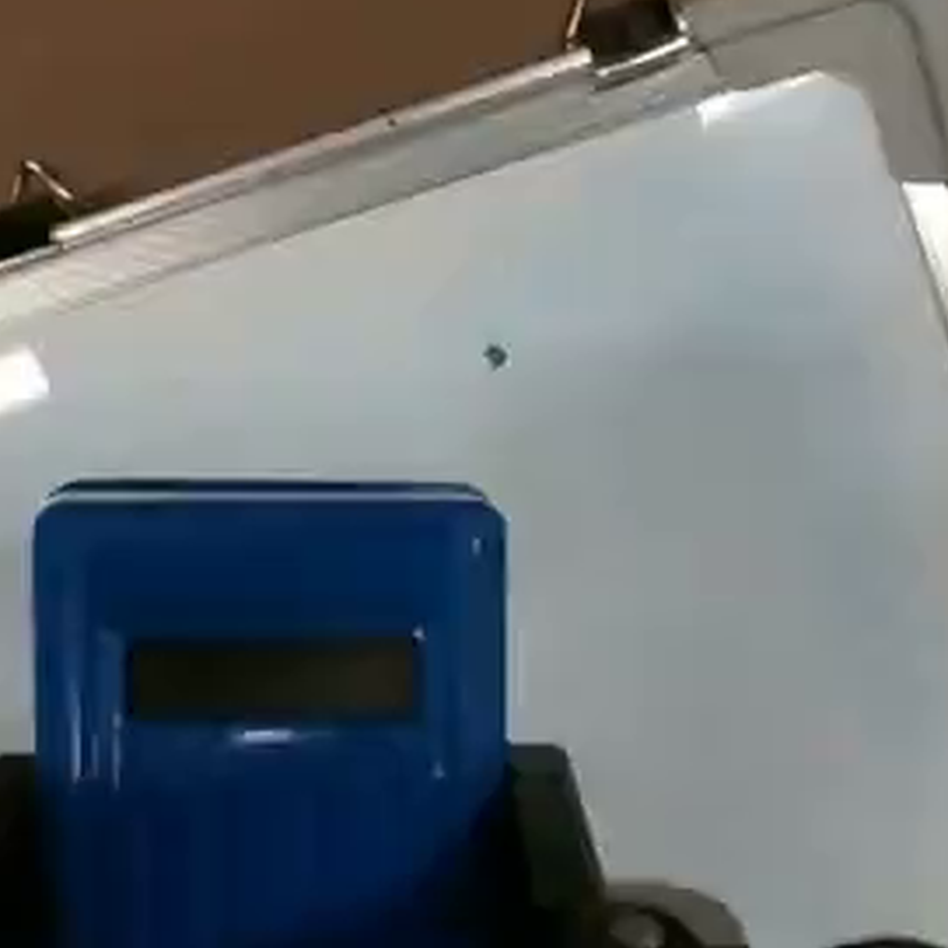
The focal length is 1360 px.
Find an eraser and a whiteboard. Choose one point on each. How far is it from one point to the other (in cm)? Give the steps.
Eraser: at (264, 680), depth: about 13.6 cm
Whiteboard: at (739, 355), depth: about 24.3 cm
Gap across the image: about 8.3 cm
Depth gap = 24.3 - 13.6 = 10.7 cm
Total distance = sqrt(gap across the image^2 + depth gap^2) = sqrt(8.3^2 + 10.7^2) = 13.5 cm
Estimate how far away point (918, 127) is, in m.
0.234
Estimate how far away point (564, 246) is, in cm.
24.7
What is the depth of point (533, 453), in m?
0.250
